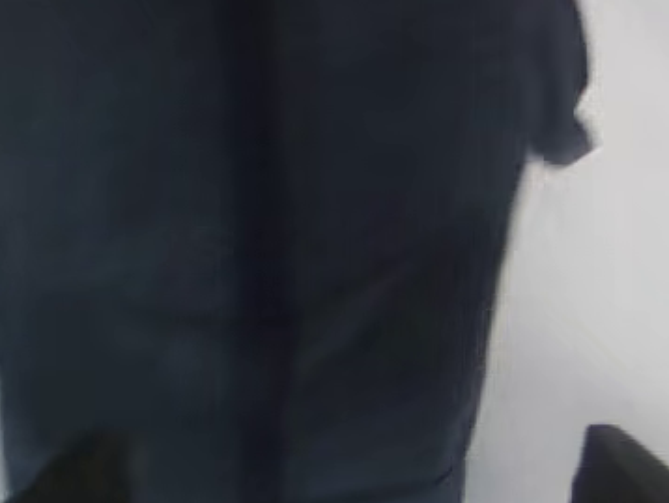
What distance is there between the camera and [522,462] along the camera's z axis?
13.05 inches

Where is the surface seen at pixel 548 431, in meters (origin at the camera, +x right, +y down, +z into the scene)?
(0.079, 0.066, 0.339)

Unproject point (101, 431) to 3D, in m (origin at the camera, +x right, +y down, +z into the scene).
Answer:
(-0.055, 0.042, 0.217)

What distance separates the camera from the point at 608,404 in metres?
0.348

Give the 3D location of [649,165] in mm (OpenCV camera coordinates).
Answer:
(139, -38, 407)

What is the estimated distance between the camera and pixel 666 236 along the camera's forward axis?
0.391 meters

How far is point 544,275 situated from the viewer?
0.373m

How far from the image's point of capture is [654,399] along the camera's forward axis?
0.351m

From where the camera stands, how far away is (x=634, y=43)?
17.25 inches

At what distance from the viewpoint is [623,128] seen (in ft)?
1.359

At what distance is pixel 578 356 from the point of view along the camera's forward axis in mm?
357

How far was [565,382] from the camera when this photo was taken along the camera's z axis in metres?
0.351
